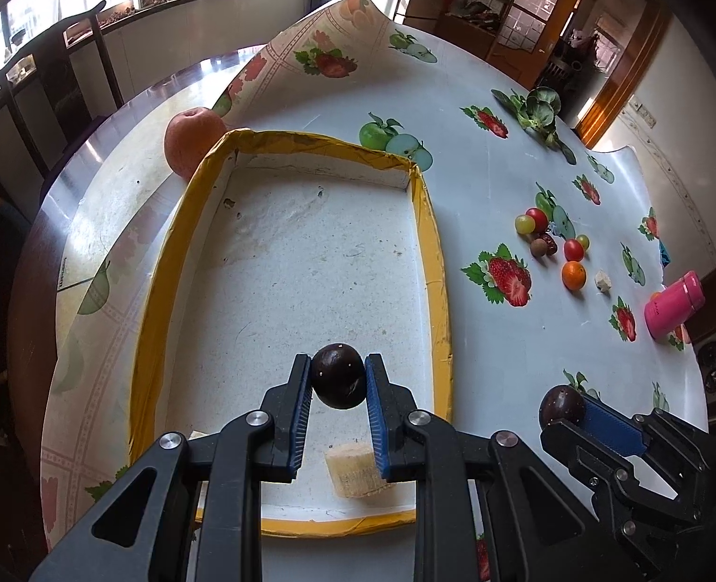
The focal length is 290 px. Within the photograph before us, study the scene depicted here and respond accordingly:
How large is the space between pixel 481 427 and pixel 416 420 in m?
0.161

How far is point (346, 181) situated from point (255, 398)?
21.0cm

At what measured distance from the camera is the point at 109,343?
0.503 ft

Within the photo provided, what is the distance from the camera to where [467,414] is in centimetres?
20.0

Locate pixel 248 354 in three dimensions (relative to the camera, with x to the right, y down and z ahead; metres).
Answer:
(-0.074, 0.043, 0.185)

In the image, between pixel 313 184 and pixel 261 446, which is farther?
pixel 313 184

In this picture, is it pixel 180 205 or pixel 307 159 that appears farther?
pixel 307 159

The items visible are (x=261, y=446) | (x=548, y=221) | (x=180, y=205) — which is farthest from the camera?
(x=548, y=221)

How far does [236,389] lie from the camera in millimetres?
172

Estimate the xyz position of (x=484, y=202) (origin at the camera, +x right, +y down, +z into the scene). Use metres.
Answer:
(0.150, -0.103, 0.310)

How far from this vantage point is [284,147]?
0.238 m

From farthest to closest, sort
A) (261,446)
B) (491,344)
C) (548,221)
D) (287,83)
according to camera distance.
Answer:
(548,221), (287,83), (491,344), (261,446)

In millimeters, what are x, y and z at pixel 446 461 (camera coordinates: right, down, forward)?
(23, 42, 61)

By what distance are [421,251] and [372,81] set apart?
27.6 centimetres

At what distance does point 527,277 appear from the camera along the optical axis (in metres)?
0.280

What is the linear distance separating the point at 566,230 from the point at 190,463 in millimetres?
465

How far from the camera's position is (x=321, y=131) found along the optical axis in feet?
0.971

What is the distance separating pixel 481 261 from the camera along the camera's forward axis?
0.892 feet

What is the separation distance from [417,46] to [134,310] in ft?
1.859

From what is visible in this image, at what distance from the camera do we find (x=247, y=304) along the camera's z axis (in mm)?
200

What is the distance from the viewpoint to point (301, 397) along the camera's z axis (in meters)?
0.089

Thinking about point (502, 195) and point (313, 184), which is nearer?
point (313, 184)

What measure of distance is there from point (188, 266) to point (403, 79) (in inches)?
15.13
